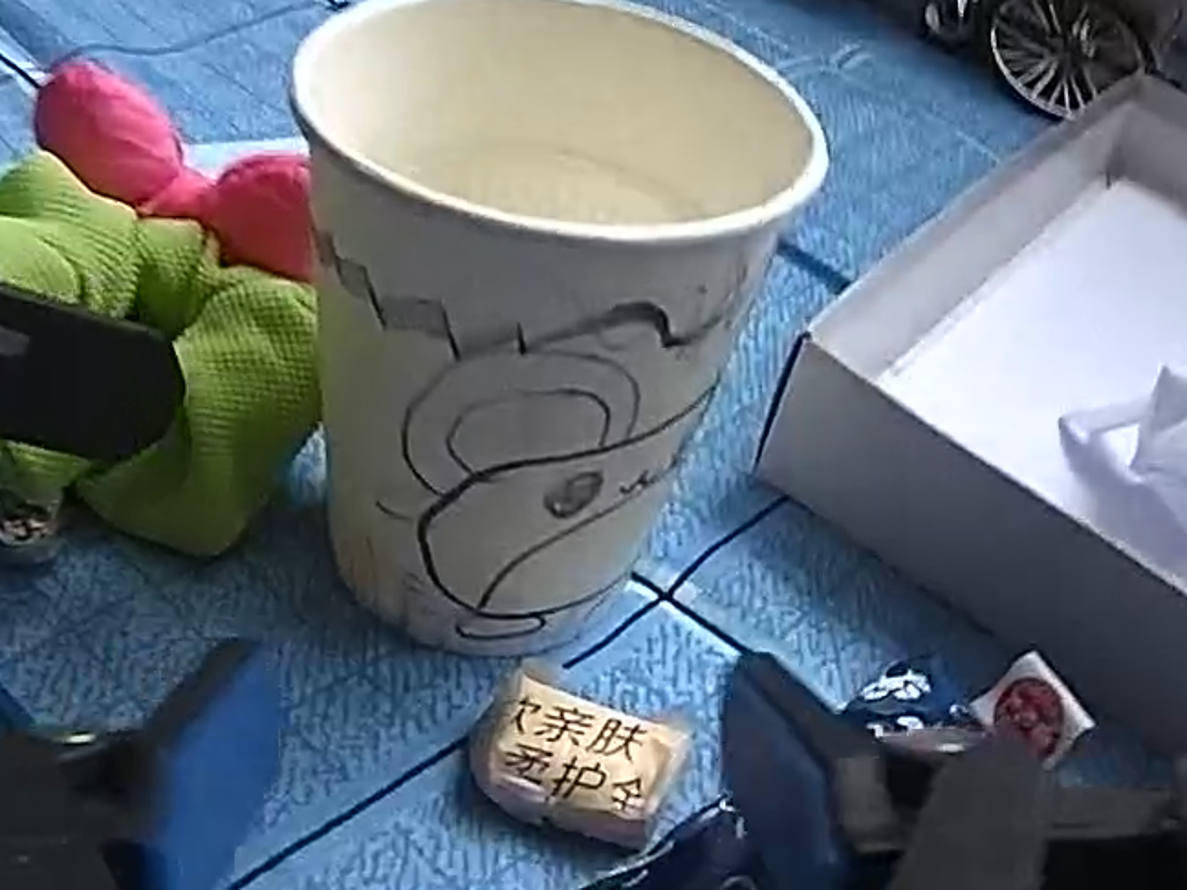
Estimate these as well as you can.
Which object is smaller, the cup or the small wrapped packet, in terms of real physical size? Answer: The small wrapped packet
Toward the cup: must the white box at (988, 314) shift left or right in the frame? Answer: Left
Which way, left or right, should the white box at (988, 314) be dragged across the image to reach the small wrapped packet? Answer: Left
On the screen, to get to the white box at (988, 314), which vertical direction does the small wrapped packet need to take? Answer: Up
